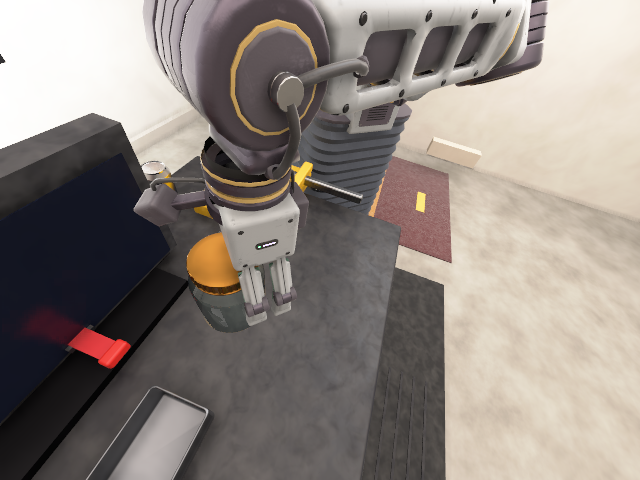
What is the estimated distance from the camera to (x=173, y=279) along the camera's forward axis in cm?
53.4

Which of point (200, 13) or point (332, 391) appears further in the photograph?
point (332, 391)

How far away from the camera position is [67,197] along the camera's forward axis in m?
0.321

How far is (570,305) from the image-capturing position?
6.167 feet

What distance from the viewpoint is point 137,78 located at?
2.023 m

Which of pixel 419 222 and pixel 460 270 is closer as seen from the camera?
pixel 460 270

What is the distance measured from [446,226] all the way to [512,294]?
2.352 feet

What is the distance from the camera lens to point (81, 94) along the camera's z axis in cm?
170.2

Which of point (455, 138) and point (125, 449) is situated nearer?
point (125, 449)

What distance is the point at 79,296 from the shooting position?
15.13 inches

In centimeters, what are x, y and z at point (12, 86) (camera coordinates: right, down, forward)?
(-173.0, -86.4, 138.6)

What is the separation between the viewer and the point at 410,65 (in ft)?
0.574

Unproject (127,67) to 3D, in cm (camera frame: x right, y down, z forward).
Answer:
(-150.2, -134.6, 192.2)

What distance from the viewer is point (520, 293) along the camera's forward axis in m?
1.878

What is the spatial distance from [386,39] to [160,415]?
22.38 inches

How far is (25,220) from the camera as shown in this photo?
28.8 cm

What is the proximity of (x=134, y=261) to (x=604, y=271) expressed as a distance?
11.039 feet

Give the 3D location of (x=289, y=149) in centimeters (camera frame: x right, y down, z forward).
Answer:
(-1.7, -5.0, 13.7)

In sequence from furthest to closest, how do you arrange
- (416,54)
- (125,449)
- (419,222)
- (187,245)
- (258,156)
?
(419,222), (187,245), (125,449), (416,54), (258,156)

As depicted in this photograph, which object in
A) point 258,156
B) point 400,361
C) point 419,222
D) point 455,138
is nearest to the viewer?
point 258,156

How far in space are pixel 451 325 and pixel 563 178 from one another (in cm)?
251.0

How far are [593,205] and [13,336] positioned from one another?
439.2 cm

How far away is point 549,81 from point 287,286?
3.273 metres
